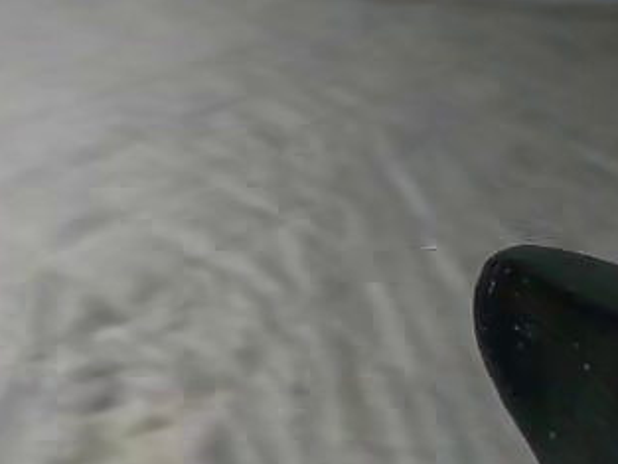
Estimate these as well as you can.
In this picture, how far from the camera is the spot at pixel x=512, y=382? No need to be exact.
10 cm.

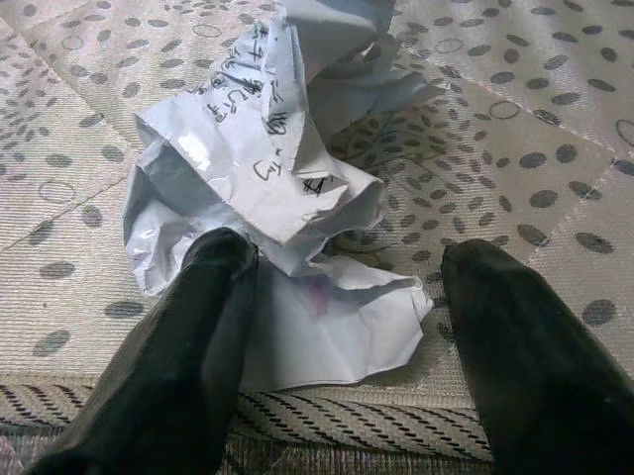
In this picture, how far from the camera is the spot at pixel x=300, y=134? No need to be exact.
9 cm.

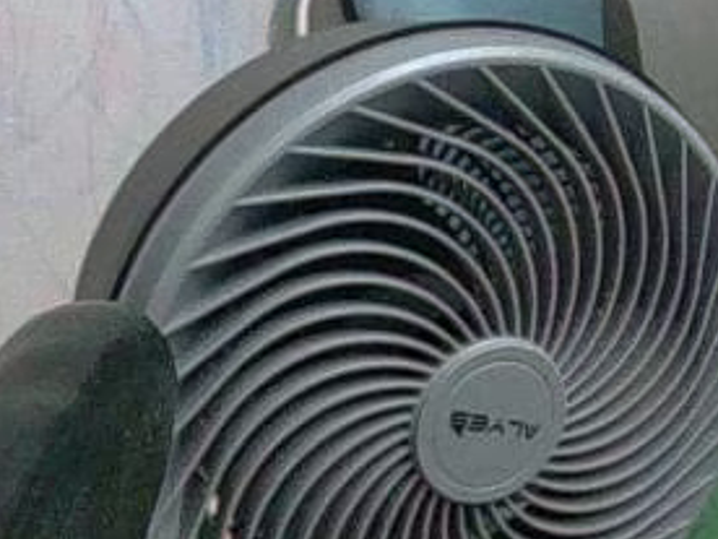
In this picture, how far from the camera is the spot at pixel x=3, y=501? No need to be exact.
7 cm.

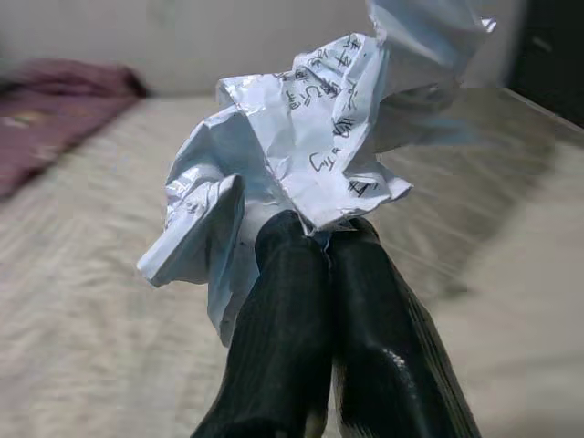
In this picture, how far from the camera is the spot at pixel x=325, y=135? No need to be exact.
10 cm.

